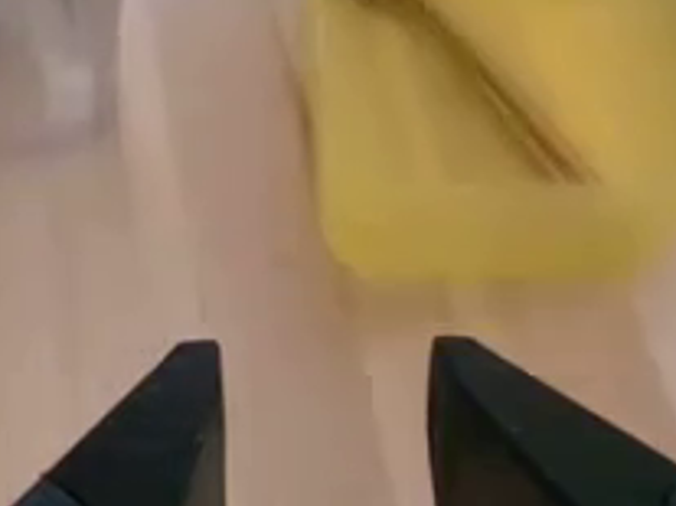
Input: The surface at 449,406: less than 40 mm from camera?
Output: No.
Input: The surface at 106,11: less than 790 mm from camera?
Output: Yes.
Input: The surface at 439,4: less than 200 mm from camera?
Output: No.
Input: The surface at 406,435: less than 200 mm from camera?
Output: No.
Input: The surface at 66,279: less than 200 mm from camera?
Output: No.
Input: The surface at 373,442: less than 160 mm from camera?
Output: No.
